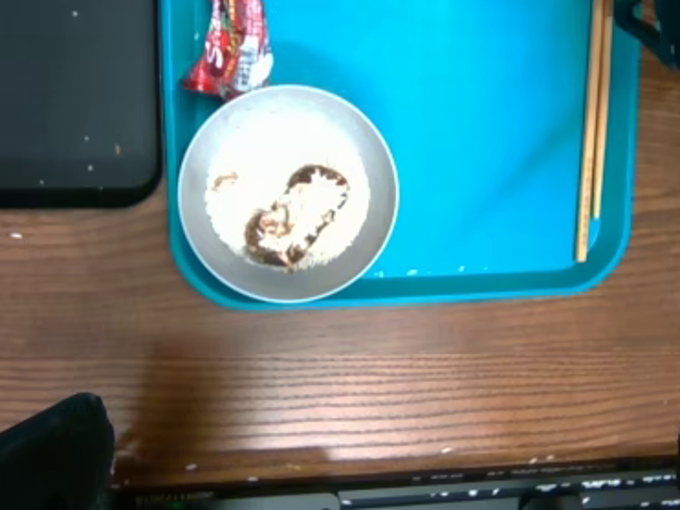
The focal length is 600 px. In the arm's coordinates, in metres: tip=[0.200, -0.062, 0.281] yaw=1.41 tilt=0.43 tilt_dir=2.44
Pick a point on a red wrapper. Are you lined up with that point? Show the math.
Red wrapper: at (231, 70)
Where the gripper would land: (292, 234)
Gap right in the image ≈ -0.033 m
Gap up in the image ≈ 0.090 m
Image right, in the arm's axes = (cos(yaw), sin(yaw)) = (cos(1.41), sin(1.41)) = (0.160, 0.987)
Image up, in the arm's axes = (-sin(yaw), cos(yaw)) = (-0.987, 0.160)
Move = gap right · image right + gap up · image up = -0.033 · (0.160, 0.987) + 0.090 · (-0.987, 0.160) = (-0.094, -0.018) m
New position = tip + move = (0.200, -0.062) + (-0.094, -0.018) = (0.106, -0.080) m
Distance to move = √((-0.094)² + (-0.018)²) = 0.096 m
Lined up (within 0.02 m)? 0.096 ≥ 0.02, so no
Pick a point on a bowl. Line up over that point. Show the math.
Bowl: at (279, 287)
Where the gripper would land: (292, 234)
Gap right in the image ≈ -0.008 m
Gap up in the image ≈ -0.030 m
Image right, in the arm's axes = (cos(yaw), sin(yaw)) = (cos(1.41), sin(1.41)) = (0.160, 0.987)
Image up, in the arm's axes = (-sin(yaw), cos(yaw)) = (-0.987, 0.160)
Move = gap right · image right + gap up · image up = -0.008 · (0.160, 0.987) + (-0.030) · (-0.987, 0.160) = (0.028, -0.013) m
New position = tip + move = (0.200, -0.062) + (0.028, -0.013) = (0.228, -0.075) m
Distance to move = √(0.028² + (-0.013)²) = 0.031 m
Lined up to begin with (within 0.02 m)? 0.031 ≥ 0.02, so no
